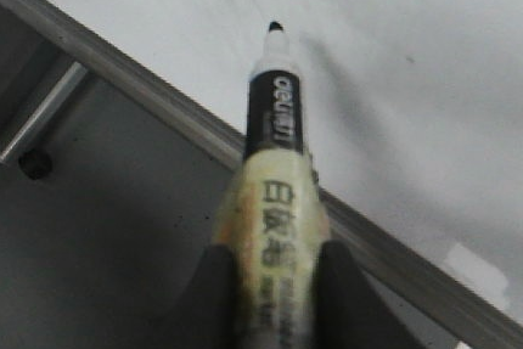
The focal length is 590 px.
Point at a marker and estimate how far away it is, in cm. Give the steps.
Position in the image: (271, 220)
Edges: (215, 227), (327, 227)
Size in pixels = 327 - 215 = 112 px
True size ~ 2.3 cm
Distance from the camera = focal length * true size / size in pixels = 590 * 2.3 / 112 = 12.1 cm
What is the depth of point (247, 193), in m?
0.120
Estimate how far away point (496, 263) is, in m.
0.198
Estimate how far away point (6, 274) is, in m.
1.294
